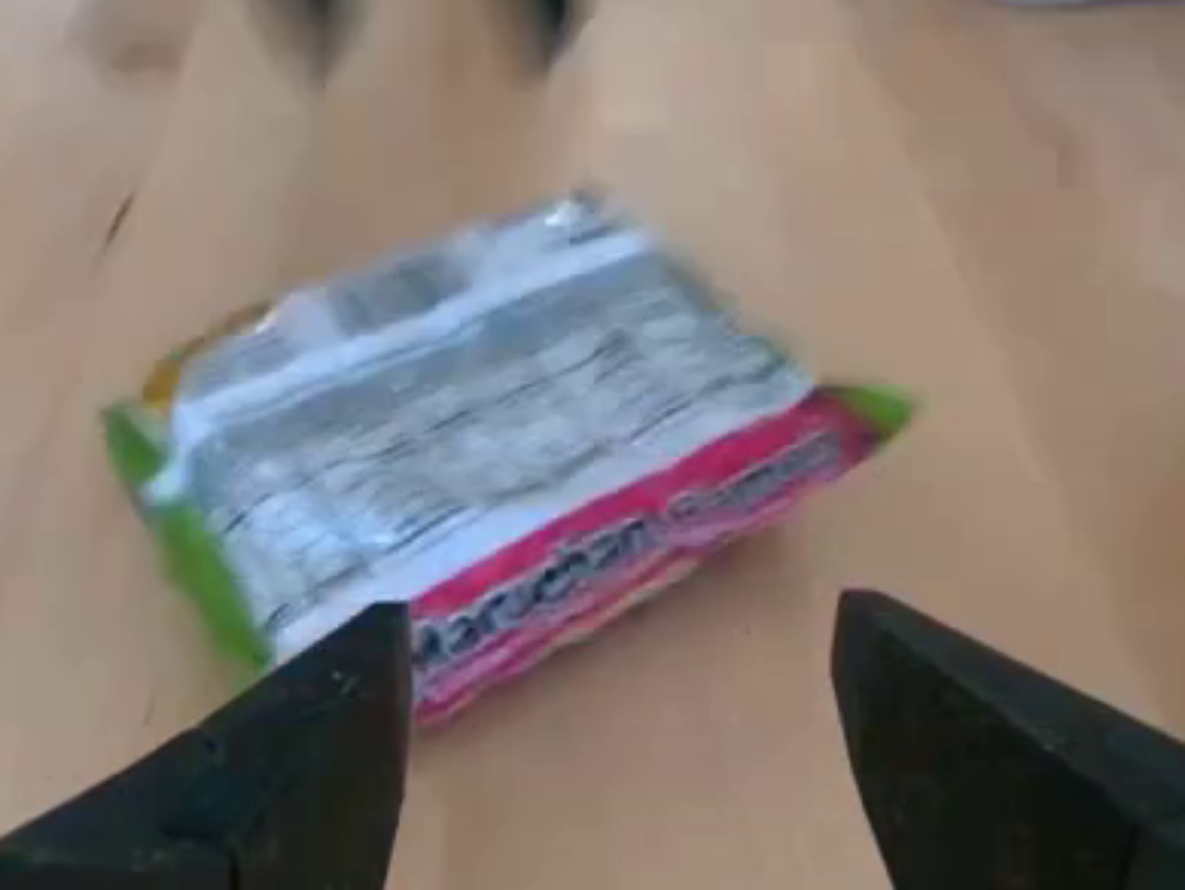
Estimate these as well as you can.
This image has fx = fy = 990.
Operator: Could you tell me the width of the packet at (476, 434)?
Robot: ~0.123 m
